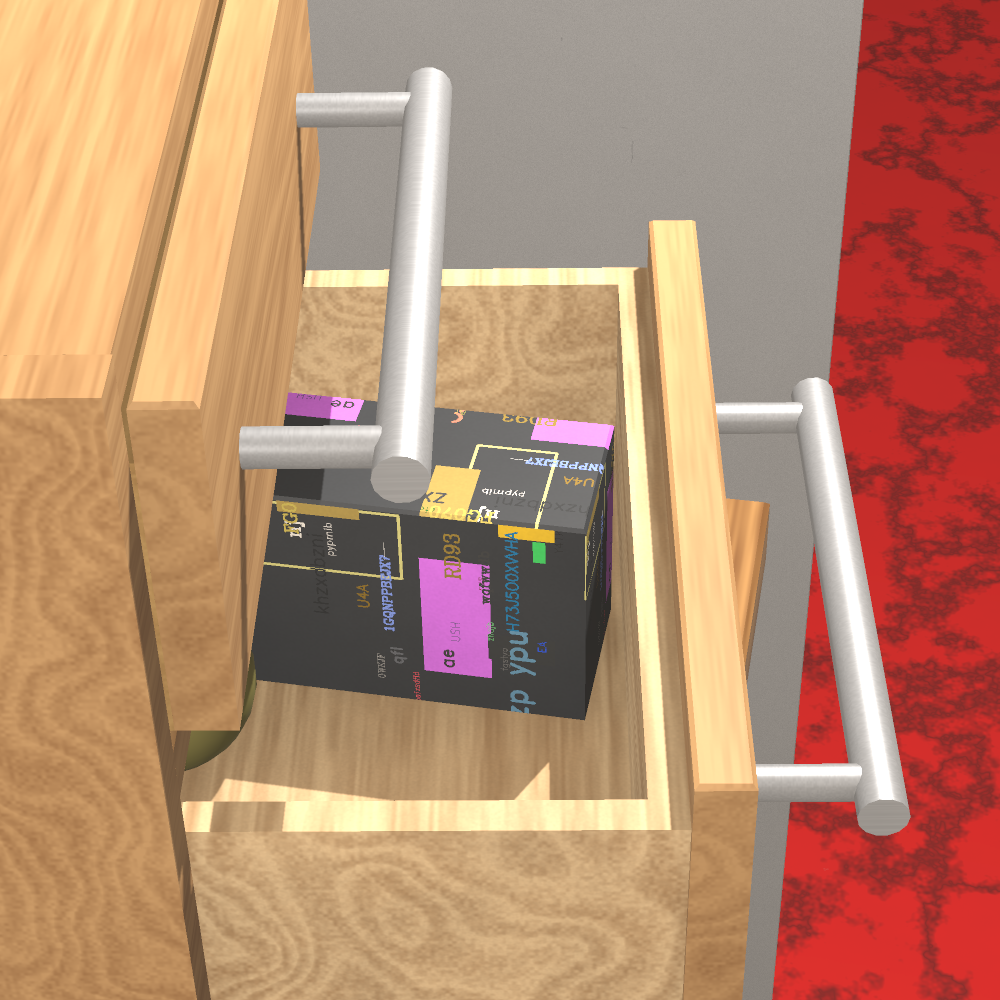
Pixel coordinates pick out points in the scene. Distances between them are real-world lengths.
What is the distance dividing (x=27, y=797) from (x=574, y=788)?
160mm

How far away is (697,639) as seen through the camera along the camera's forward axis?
1.475 feet

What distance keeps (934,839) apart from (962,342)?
0.635 meters

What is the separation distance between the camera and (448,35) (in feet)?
3.247

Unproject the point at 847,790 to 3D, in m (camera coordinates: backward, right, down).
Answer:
(-0.465, 0.072, 0.061)

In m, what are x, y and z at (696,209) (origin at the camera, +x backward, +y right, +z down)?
(-1.021, 0.090, -0.133)

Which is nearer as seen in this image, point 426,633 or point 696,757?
point 696,757

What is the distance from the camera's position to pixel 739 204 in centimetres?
101.5

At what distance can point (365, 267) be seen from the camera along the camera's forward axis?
1075mm

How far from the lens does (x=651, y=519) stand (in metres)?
0.501

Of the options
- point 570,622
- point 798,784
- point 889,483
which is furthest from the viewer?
point 889,483

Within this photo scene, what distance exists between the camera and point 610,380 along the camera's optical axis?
0.596m

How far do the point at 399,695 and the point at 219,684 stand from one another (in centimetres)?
14.3

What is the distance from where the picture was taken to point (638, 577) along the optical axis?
48.6 cm

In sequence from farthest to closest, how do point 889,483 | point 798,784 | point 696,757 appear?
point 889,483
point 798,784
point 696,757

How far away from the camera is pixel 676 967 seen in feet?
1.486

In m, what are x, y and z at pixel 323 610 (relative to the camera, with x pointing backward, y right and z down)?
(-0.529, -0.042, 0.026)

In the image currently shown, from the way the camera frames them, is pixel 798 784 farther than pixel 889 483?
No

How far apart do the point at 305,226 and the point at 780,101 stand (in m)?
0.491

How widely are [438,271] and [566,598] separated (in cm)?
9.3

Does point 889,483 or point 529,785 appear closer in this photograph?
point 529,785

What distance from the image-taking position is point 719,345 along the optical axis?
3.493 ft

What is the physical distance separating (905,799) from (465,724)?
11.9 cm
